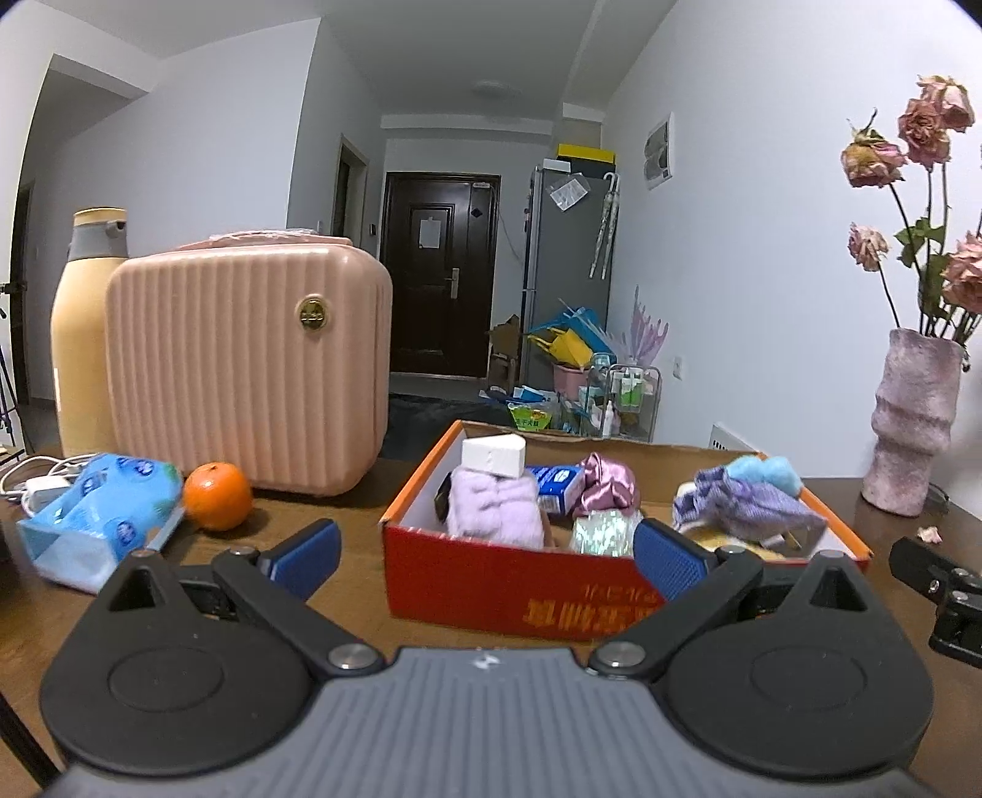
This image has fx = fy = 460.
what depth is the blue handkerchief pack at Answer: Roughly 23.5 cm
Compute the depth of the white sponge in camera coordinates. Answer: Roughly 30.1 cm
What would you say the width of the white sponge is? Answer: Roughly 2.6 cm
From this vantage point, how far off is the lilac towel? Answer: Roughly 27.3 cm
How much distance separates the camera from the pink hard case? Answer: Roughly 36.1 cm
